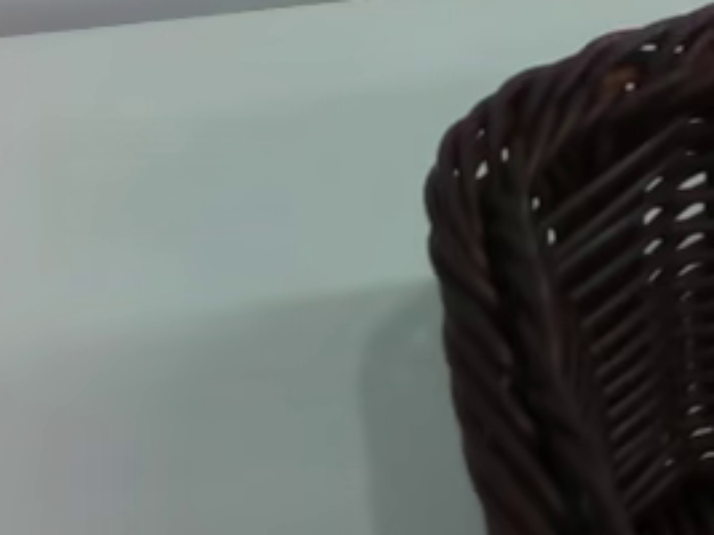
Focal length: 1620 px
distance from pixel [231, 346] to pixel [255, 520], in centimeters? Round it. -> That's roughly 5 centimeters.
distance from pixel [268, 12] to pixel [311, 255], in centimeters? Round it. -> That's roughly 9 centimeters.
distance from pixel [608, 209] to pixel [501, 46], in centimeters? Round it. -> That's roughly 17 centimeters.
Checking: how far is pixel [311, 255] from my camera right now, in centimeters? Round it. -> It's about 37 centimeters away.
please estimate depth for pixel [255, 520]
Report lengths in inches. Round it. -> Roughly 12 inches from the viewpoint.
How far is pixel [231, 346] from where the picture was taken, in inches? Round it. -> 14 inches or so.
